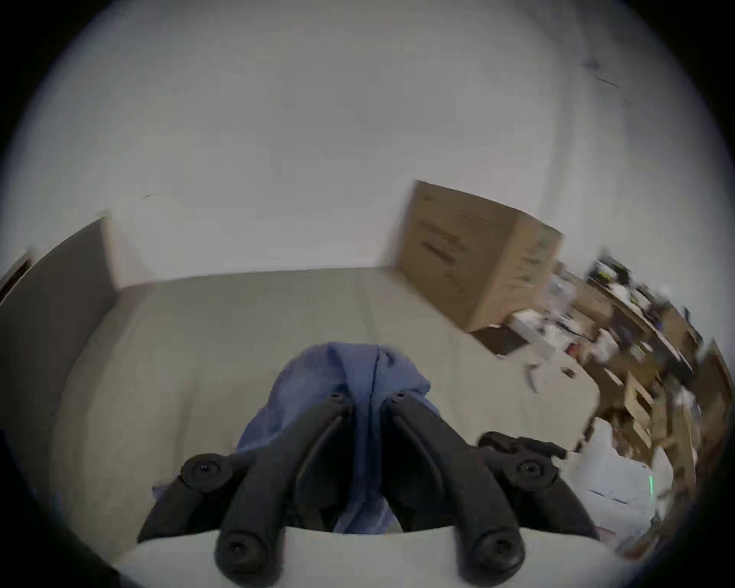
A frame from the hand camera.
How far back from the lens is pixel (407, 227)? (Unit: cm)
Somewhere near 105.1 centimeters.
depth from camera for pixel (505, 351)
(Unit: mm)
The camera is 742 millimeters from pixel (505, 351).
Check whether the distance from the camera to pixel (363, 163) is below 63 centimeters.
No.
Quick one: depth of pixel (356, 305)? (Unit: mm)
Around 851 millimeters.
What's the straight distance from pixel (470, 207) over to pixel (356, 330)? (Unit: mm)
It's about 602 millimeters.
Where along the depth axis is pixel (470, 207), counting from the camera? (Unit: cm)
About 70.0 centimeters.
